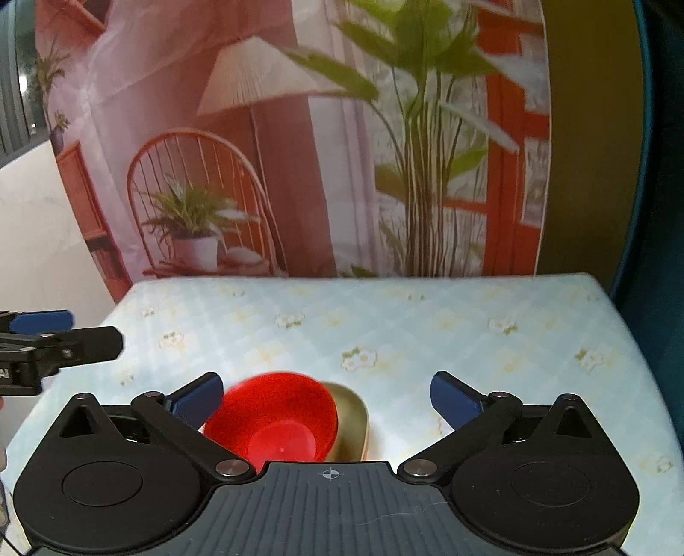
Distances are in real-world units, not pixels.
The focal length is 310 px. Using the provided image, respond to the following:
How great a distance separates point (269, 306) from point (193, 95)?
0.43m

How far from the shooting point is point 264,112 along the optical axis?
0.47m

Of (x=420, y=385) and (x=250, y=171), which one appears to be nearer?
(x=420, y=385)

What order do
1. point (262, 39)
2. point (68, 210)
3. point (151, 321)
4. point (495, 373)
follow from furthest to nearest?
1. point (68, 210)
2. point (151, 321)
3. point (262, 39)
4. point (495, 373)

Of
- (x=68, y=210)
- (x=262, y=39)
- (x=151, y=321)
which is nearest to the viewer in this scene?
(x=262, y=39)

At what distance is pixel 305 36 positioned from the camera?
1.226 feet

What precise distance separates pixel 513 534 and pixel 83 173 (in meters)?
1.04

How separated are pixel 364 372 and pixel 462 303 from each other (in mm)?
193

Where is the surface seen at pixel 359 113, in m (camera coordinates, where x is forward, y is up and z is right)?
(0.441, 0.293, 0.050)

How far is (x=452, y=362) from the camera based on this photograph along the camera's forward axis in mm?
361

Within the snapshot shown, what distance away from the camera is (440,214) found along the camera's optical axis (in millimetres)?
503

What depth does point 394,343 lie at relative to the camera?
40.8cm

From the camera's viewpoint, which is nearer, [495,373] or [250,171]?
[495,373]

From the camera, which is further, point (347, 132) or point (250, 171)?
point (250, 171)

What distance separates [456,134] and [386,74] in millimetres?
141

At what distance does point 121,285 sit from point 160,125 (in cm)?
59.5

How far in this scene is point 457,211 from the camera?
19.21 inches

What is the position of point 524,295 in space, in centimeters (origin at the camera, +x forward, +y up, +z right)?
(43.8, 0.8, 30.9)

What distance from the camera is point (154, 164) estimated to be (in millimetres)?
594

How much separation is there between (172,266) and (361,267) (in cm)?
49.3

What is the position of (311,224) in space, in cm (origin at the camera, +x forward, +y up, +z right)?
(59.4, 14.3, -3.1)

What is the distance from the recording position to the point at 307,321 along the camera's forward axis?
1.566ft

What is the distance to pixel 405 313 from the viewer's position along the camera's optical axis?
1.490 ft
